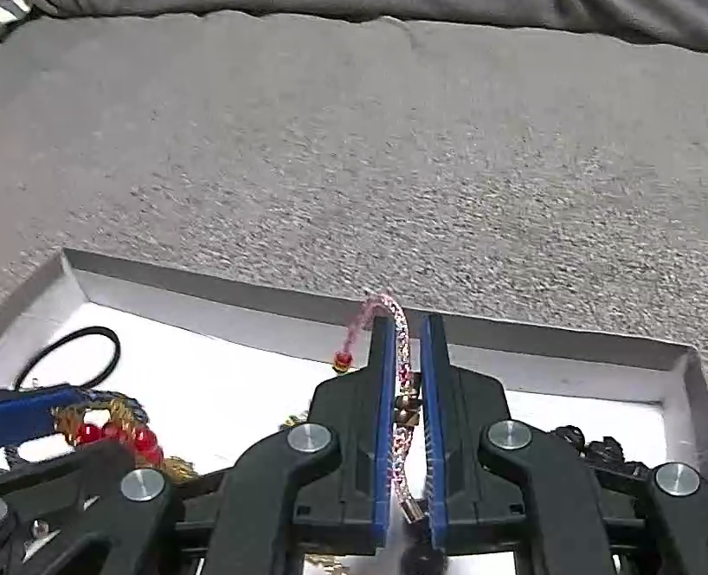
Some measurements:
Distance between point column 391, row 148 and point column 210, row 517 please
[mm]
303
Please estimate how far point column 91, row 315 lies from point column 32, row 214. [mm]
135
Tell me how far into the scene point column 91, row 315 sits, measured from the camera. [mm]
256
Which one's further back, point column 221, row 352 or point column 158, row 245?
point column 158, row 245
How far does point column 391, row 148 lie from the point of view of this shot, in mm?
345
